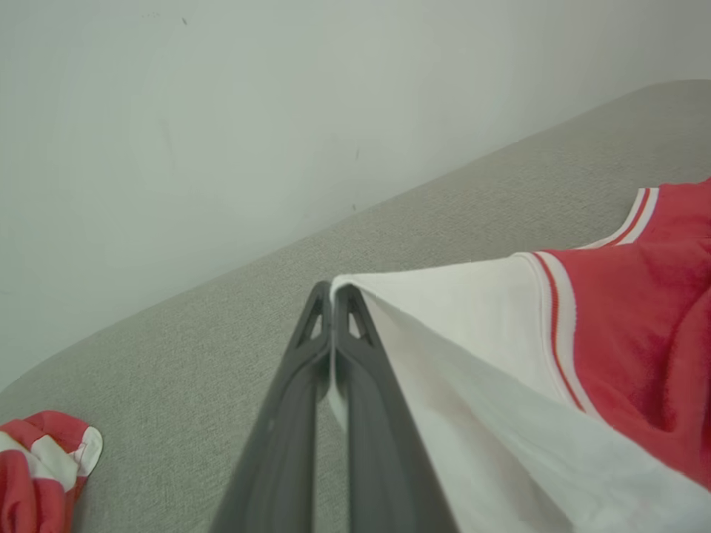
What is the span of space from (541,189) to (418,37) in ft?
1.170

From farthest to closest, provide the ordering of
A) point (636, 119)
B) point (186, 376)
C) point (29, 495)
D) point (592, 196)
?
point (636, 119)
point (592, 196)
point (186, 376)
point (29, 495)

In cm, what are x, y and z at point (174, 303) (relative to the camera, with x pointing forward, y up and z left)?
(35.9, -3.8, 18.7)

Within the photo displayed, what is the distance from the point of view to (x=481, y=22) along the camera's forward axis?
1.931 ft

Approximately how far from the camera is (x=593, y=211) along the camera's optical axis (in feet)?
0.985

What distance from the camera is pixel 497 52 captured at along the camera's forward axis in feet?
2.047

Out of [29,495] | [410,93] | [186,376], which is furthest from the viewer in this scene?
[410,93]

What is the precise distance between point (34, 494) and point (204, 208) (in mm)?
416

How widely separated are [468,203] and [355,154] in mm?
279

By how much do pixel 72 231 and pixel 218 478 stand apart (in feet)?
1.459

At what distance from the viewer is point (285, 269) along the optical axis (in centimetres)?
34.8

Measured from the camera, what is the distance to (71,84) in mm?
391

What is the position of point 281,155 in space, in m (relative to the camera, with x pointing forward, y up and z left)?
(0.538, 0.169, 0.113)

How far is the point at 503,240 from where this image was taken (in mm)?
294

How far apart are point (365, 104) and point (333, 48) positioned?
0.094 m

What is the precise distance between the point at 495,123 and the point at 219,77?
0.500 metres

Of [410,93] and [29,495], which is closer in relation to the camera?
[29,495]

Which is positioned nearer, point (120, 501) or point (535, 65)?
point (120, 501)

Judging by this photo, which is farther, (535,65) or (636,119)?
(535,65)

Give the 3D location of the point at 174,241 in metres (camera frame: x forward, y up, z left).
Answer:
(0.520, 0.037, 0.273)

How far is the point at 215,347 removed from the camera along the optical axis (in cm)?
27.1

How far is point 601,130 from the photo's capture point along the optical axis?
1.509 feet

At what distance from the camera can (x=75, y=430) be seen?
22.6cm
